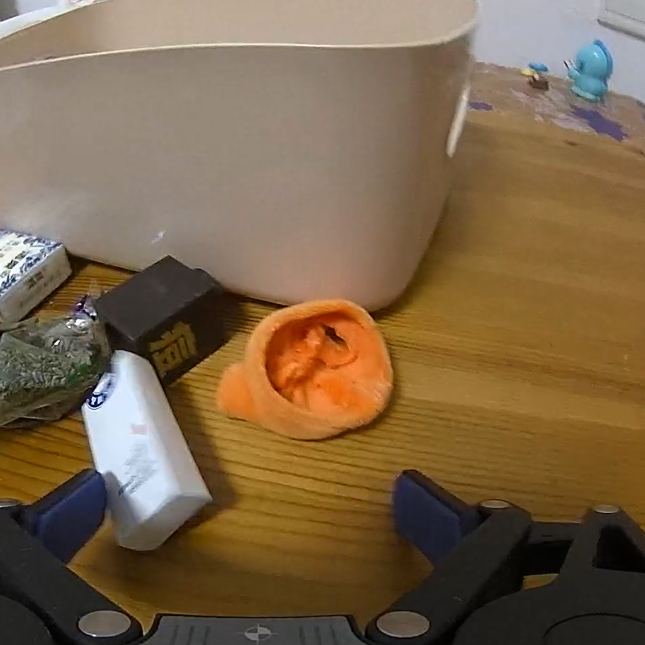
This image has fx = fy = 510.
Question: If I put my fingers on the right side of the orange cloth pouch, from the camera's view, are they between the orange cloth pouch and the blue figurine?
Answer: Yes.

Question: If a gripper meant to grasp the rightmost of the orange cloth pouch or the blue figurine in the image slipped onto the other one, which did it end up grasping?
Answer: The orange cloth pouch.

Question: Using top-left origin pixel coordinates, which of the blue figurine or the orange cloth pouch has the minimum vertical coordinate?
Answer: The blue figurine.

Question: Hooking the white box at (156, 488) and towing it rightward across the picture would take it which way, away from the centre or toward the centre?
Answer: Toward the centre.

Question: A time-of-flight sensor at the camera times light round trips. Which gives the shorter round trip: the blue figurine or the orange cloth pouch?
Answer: The orange cloth pouch.

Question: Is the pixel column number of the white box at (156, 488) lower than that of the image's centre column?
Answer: Yes.

